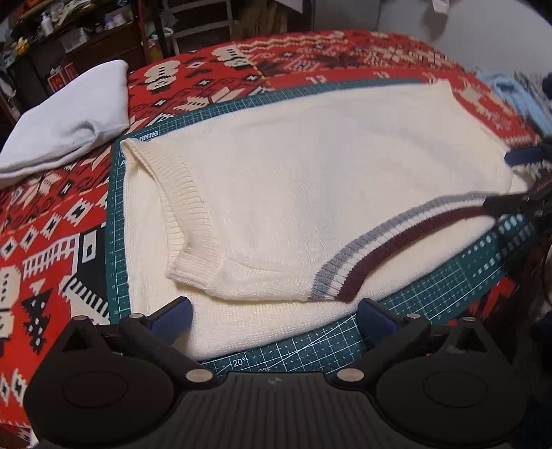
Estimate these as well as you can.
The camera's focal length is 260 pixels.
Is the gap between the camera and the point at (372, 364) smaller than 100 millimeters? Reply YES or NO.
YES
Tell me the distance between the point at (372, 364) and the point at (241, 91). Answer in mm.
326 millimeters
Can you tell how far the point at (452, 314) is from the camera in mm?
148 millimeters
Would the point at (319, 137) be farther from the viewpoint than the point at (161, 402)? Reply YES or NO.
YES
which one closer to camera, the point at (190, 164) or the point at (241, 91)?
the point at (190, 164)
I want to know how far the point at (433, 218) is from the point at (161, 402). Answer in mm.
196 millimeters
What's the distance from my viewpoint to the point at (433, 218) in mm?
167 millimeters
